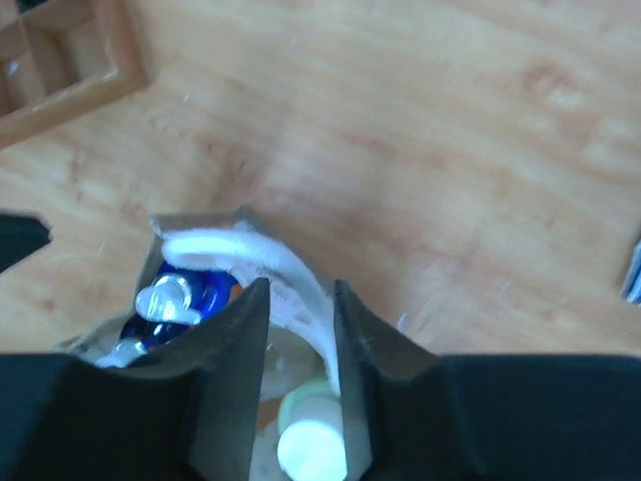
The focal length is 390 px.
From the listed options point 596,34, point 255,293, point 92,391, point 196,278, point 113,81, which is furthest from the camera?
point 113,81

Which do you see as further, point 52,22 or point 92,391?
point 52,22

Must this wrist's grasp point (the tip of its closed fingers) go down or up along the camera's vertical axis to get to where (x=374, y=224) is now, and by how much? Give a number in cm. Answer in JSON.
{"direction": "up", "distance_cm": 3.2}

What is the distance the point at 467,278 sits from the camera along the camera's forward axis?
365 millimetres

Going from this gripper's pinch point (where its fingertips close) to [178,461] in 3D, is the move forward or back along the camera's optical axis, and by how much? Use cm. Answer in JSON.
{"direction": "back", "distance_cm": 8.2}

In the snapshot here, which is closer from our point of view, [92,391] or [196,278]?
[92,391]

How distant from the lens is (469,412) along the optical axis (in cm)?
3.6

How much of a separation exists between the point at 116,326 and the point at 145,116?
0.782 feet

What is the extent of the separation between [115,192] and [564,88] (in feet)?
1.51

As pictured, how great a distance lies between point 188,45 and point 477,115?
11.70 inches

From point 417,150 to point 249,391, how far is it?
0.29 metres

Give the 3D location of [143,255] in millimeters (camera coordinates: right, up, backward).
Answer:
(-196, -19, -437)

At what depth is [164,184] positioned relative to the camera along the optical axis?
0.42 metres

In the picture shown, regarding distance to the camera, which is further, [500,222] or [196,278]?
[500,222]

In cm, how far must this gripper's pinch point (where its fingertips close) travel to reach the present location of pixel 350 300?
3.3

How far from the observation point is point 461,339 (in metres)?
0.37

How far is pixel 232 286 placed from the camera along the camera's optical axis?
10.91 inches

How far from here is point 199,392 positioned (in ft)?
0.24

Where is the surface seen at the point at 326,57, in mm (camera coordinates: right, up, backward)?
(8, 173, -373)

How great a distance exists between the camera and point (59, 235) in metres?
0.46

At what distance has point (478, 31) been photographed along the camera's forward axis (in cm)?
34.3

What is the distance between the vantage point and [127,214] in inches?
17.19

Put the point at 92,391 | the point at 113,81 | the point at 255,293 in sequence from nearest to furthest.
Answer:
the point at 92,391, the point at 255,293, the point at 113,81

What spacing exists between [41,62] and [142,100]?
0.10 meters

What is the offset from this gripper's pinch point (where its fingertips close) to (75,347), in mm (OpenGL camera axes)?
(-165, -58, -125)

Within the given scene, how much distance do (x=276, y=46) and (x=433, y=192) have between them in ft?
0.69

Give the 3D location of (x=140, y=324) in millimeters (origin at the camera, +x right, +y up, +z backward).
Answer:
(-128, -62, -280)
